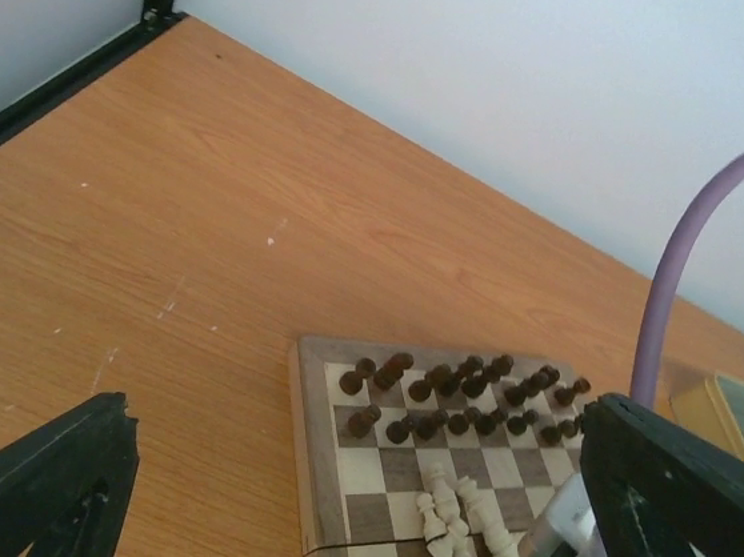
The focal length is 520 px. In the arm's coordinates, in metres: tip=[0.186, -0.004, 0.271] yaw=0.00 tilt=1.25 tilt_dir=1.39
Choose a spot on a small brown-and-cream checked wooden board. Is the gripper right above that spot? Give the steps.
Small brown-and-cream checked wooden board: pixel (359, 484)
Spot straight below the gripper: below the picture
Offset right in the picture ≈ 0.120 m
Offset up in the picture ≈ 0.081 m
Picture right, in the arm's axes = (cos(yaw), sin(yaw)) = (cos(0.00), sin(0.00)) = (1.000, 0.000)
Picture up, in the arm's axes = (-sin(yaw), cos(yaw)) = (0.000, 1.000)
Move = offset right × picture right + offset up × picture up = 0.120 × (1.000, 0.000) + 0.081 × (0.000, 1.000) = (0.120, 0.081) m
Target = tip + move = (0.186, -0.004) + (0.120, 0.081) = (0.306, 0.077) m
Length of the move = √(0.120² + 0.081²) = 0.145 m
Lined up (within 0.02 m)? 0.145 ≥ 0.02, so no
